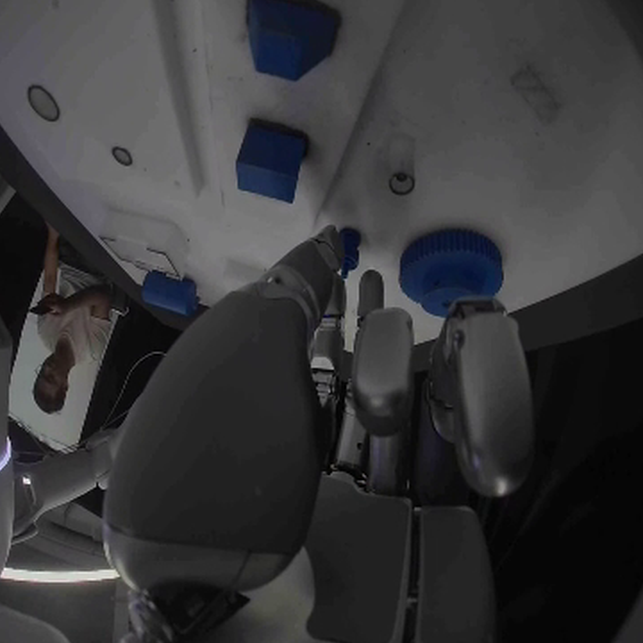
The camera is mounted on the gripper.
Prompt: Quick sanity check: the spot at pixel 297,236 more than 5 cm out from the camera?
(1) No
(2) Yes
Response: 2

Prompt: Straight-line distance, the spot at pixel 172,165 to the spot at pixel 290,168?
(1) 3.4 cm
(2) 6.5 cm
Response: 2

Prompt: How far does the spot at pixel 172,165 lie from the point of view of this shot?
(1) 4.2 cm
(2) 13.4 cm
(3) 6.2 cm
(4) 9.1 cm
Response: 4

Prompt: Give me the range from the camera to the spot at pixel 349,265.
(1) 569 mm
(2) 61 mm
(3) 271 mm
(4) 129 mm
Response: 4

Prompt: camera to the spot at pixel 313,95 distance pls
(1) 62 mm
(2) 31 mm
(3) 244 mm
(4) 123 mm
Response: 1

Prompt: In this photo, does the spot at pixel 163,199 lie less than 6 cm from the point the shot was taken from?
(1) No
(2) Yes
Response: 1

